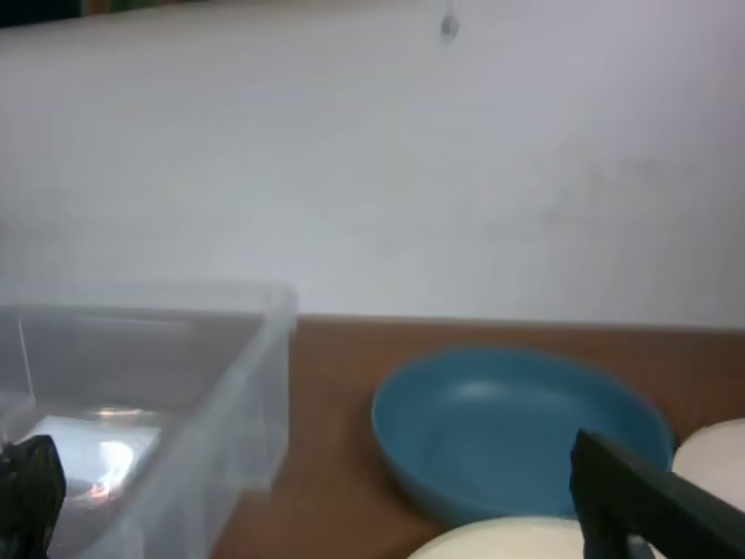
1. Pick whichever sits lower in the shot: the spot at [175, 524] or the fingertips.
the spot at [175, 524]
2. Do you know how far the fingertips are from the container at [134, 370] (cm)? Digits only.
39.9
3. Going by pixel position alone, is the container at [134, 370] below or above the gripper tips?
above
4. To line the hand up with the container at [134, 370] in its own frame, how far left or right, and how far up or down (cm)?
15.7 left and 19.6 down
